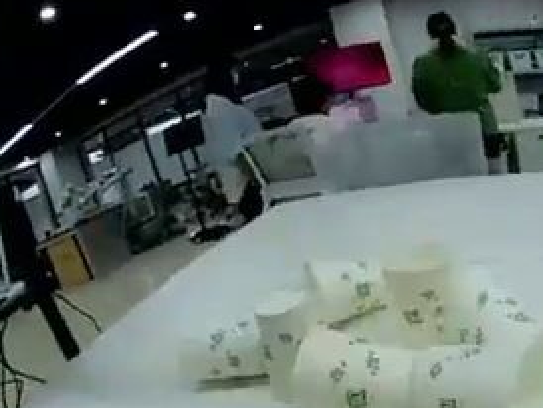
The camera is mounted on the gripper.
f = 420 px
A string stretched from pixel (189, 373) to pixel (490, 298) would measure 29.8 cm.
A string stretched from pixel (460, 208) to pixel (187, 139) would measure 367.4 cm.
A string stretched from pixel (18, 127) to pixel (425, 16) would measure 523.5 cm.
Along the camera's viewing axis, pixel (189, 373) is 39.5 cm out.
